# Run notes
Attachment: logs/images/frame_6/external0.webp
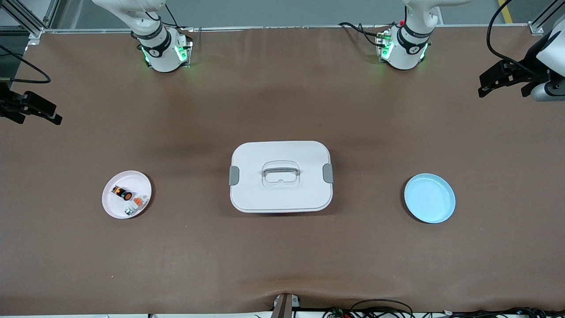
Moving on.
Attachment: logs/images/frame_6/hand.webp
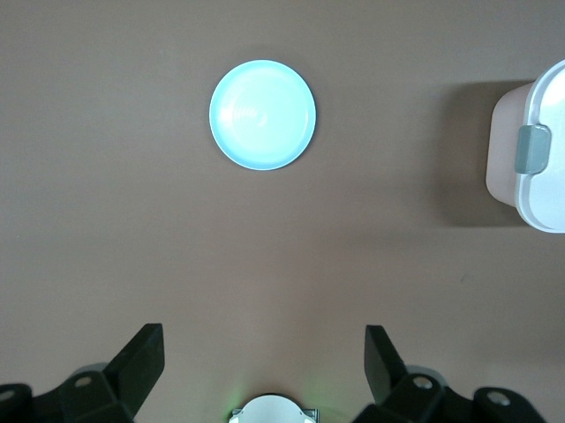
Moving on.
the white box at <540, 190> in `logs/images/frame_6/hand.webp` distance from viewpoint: 46.6 centimetres
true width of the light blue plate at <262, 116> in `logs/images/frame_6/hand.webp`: 18.7 centimetres
